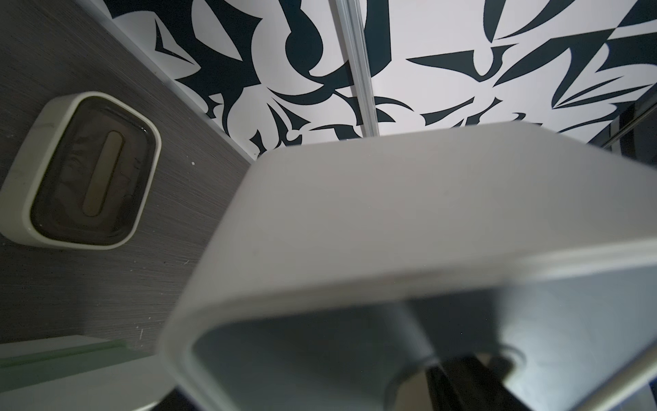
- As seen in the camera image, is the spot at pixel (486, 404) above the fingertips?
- No.
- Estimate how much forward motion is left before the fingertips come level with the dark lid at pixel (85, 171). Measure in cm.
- 22.2 centimeters.
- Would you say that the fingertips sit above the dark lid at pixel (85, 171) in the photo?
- No.
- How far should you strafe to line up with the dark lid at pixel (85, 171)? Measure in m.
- Left 0.327 meters.
